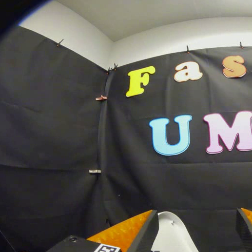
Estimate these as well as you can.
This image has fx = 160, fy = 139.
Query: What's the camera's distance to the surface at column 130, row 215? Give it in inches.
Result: 42.2 in.
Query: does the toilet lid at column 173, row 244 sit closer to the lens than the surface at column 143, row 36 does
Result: Yes.
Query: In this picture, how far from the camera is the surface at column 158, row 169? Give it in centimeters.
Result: 103.4 cm.
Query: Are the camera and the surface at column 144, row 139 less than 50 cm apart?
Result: No.
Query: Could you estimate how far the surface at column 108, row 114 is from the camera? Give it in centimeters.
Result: 144.9 cm.
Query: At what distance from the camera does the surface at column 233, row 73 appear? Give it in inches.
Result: 43.6 in.
